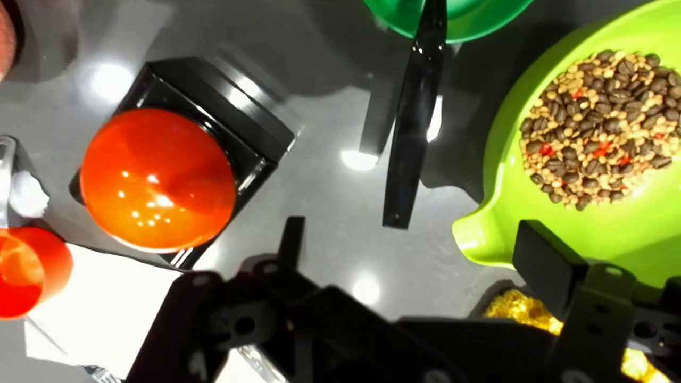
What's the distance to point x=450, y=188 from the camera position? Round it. 31 cm
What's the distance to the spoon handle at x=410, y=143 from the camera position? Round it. 22 cm
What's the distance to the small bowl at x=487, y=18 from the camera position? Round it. 24 cm
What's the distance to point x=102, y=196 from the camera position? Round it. 21 cm
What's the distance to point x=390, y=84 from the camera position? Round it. 29 cm
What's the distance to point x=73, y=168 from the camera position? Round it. 33 cm
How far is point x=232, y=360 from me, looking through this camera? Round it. 40 cm
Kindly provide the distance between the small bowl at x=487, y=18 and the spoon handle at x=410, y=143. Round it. 10 cm
